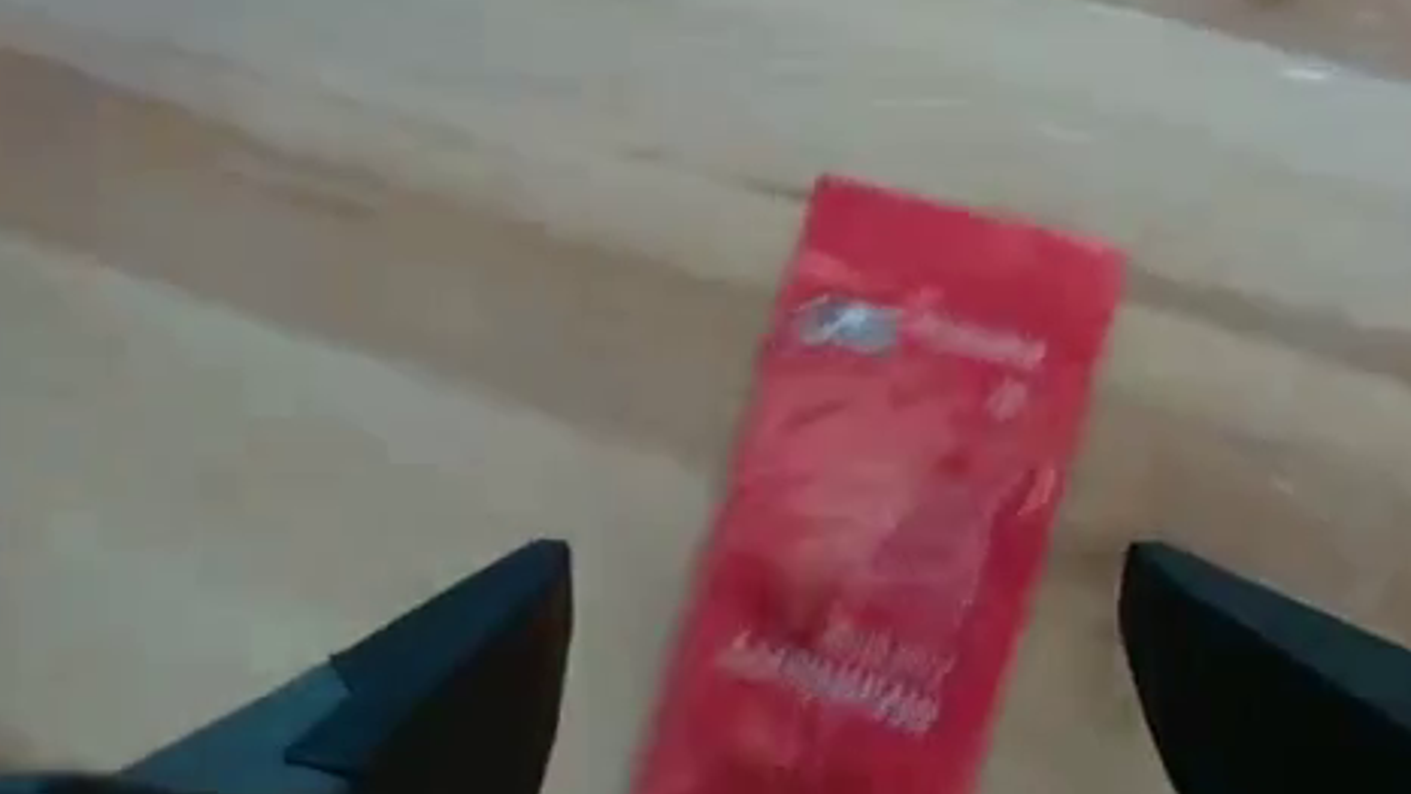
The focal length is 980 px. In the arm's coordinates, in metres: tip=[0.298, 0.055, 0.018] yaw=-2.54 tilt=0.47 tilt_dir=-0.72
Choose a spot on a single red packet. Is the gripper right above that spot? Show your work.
Single red packet: pixel (864, 586)
Spot straight below the gripper: (876, 571)
Offset right in the image: about -0.003 m
Offset up in the image: about -0.002 m
Image right, in the arm's axes = (cos(yaw), sin(yaw)) = (cos(-2.54), sin(-2.54)) = (-0.824, -0.566)
Image up, in the arm's axes = (-sin(yaw), cos(yaw)) = (0.566, -0.824)
Move = offset right * image right + offset up * image up = -0.003 * (-0.824, -0.566) + (-0.002) * (0.566, -0.824) = (0.001, 0.003) m
Target = tip + move = (0.298, 0.055) + (0.001, 0.003) = (0.299, 0.058) m
Distance to move = sqrt(0.001^2 + 0.003^2) = 0.003 m
Lined up (within 0.02 m)? 0.003 < 0.02, so yes
